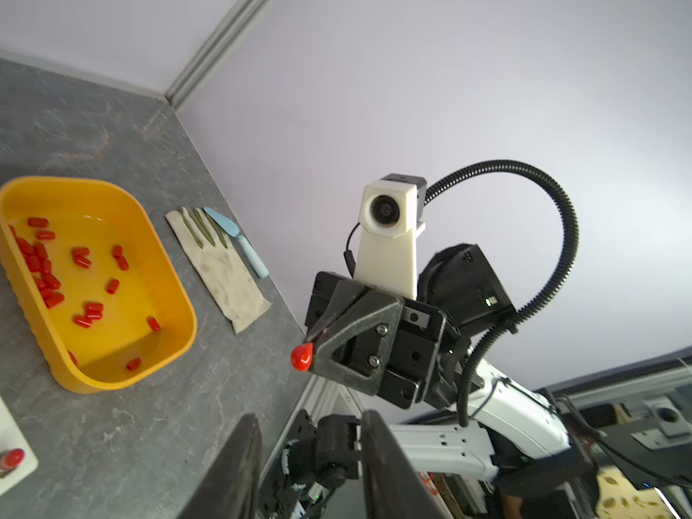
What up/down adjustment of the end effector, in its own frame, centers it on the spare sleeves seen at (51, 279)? down 88mm
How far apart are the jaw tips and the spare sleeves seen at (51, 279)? 395mm
